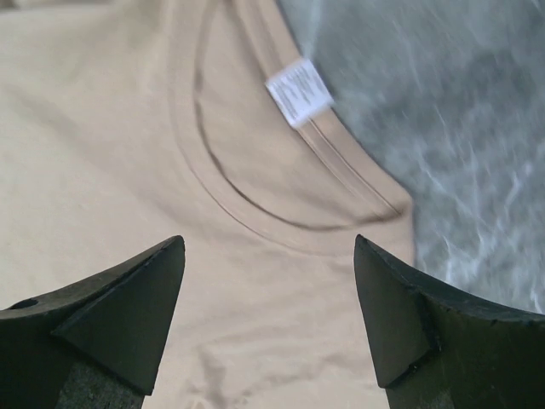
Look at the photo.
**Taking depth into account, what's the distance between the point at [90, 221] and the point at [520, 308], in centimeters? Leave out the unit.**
32.4

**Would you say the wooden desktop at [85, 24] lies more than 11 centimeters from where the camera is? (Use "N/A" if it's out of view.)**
N/A

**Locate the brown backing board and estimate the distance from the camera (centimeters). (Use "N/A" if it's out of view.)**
N/A

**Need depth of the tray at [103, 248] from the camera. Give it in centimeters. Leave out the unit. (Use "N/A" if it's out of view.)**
N/A

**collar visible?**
yep

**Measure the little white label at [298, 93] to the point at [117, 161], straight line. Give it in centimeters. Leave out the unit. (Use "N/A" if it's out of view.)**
14.2

